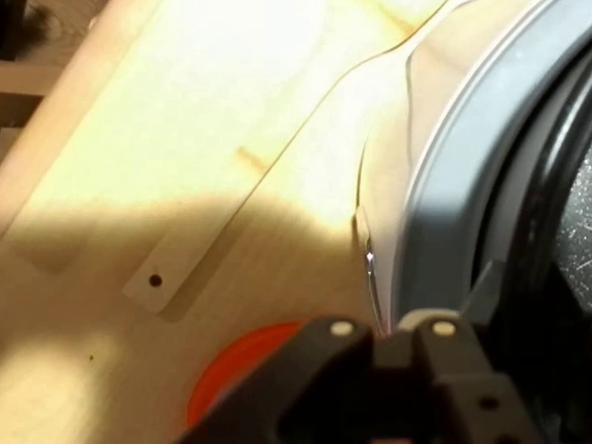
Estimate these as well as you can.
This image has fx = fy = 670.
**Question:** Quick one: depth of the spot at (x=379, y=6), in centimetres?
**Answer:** 38.8 centimetres

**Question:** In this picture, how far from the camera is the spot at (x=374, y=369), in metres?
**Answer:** 0.113 metres

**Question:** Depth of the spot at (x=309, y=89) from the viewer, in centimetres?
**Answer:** 40.1 centimetres

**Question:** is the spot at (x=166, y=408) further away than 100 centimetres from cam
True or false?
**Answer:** false

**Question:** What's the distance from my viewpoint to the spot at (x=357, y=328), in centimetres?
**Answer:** 12.4 centimetres

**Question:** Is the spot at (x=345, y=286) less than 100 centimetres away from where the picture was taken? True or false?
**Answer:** true

